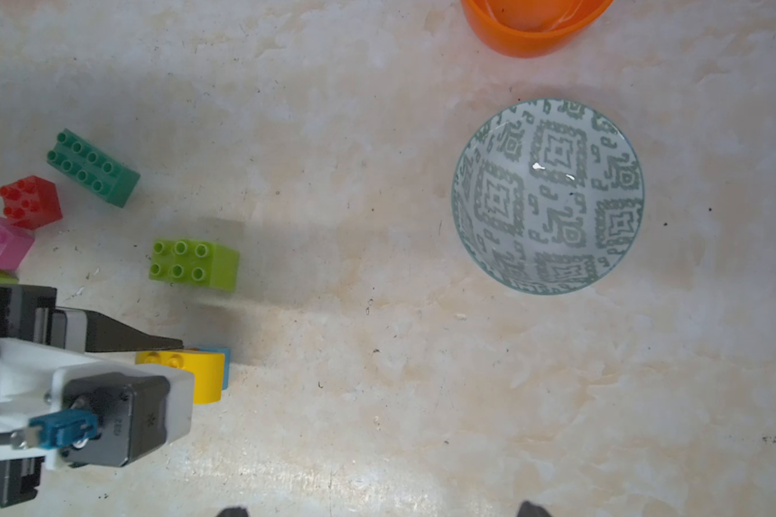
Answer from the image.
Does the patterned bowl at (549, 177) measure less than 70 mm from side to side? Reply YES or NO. NO
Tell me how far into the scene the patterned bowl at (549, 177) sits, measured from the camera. 27.5 cm
